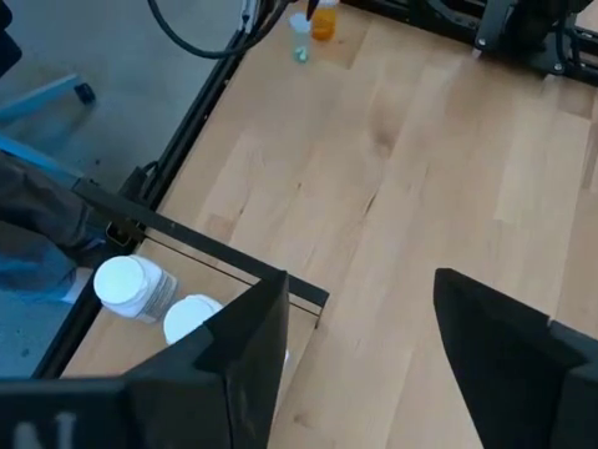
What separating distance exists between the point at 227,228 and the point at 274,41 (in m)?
0.284

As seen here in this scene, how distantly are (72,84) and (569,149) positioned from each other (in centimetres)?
153.9

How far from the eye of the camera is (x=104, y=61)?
1.577m

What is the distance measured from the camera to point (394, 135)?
520 mm

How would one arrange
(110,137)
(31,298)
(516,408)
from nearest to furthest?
(516,408)
(31,298)
(110,137)

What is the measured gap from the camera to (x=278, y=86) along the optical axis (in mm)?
550

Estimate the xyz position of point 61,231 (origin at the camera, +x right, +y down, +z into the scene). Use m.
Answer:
(-0.658, 0.019, 1.163)

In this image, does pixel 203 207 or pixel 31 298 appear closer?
pixel 203 207

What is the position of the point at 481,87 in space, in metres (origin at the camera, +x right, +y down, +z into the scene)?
(0.252, -0.189, 0.543)

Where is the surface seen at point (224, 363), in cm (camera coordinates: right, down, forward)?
(-1.1, 2.1, 6.3)

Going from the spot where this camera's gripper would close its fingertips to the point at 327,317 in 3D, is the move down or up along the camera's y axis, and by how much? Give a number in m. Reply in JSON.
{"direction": "down", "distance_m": 0.084}

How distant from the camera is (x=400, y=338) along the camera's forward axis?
0.436m

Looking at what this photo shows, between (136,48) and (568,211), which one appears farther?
(136,48)

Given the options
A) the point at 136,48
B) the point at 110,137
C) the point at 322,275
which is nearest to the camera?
the point at 322,275

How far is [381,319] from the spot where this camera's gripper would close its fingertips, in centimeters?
35.4

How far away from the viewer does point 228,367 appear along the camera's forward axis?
0.208 ft

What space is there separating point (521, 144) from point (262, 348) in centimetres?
54.0

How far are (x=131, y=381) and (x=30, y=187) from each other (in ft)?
3.949

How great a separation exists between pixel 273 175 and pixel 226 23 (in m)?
1.376

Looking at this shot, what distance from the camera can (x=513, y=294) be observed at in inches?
17.63

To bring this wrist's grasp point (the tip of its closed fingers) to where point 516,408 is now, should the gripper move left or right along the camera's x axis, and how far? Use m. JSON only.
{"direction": "right", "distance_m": 0.020}

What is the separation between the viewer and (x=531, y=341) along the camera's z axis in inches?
2.56

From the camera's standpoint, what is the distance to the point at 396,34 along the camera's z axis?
57.7cm

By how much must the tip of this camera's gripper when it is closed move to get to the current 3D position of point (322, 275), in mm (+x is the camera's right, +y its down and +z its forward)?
(9, 39, 353)

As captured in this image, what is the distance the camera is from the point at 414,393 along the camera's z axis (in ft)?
1.367

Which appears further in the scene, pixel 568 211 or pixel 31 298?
pixel 31 298

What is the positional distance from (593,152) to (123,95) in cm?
149.3
